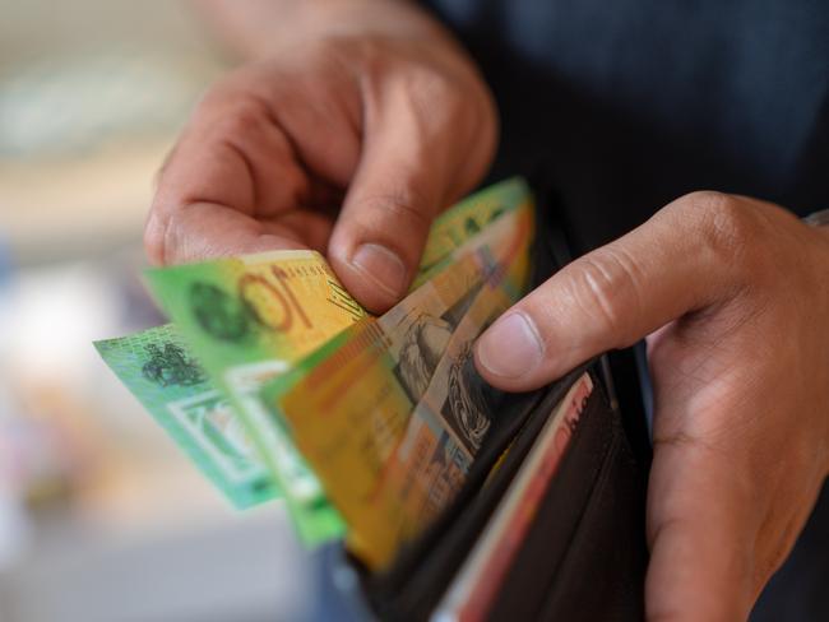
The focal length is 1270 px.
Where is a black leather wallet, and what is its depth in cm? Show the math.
Position in the image: (561, 521)
Opposite edges: (443, 621), (626, 380)
Apparent size = sqrt((626 - 443)^2 + (621 - 380)^2) = 303 px
Physical size: about 7.3 cm
Depth = focal length * physical size / apparent size = 1270 * 7.3 / 303 = 30.6 cm
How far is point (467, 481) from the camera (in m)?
0.30
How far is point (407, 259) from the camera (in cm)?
37.3
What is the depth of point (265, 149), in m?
0.42
